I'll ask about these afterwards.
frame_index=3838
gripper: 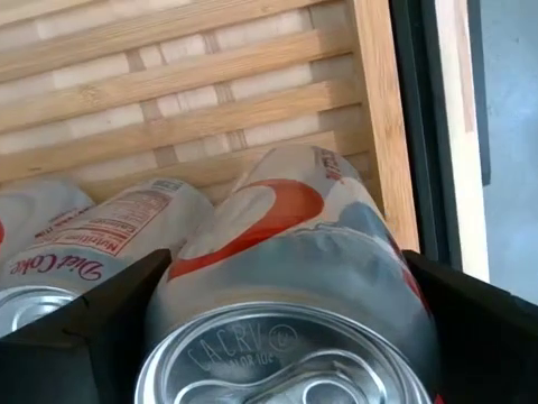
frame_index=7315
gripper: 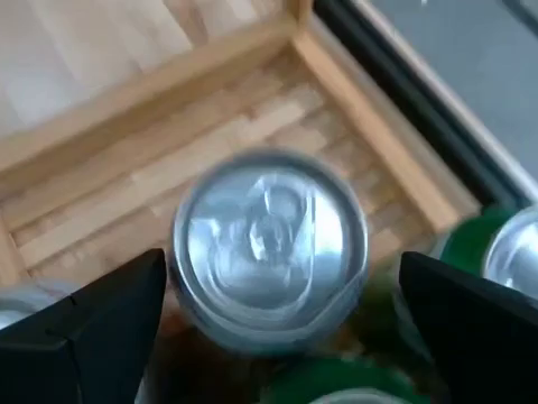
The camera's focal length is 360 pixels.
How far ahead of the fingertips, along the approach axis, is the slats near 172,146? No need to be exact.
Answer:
Approximately 141 mm.
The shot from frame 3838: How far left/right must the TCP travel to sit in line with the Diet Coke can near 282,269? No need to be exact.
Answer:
My estimate is 5 mm to the left.
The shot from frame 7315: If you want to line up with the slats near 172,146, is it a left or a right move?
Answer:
From what I can see, left.
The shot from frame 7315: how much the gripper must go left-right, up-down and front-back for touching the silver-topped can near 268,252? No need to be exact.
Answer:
8 mm to the left, 6 mm up and 4 mm back, relative to the hand.
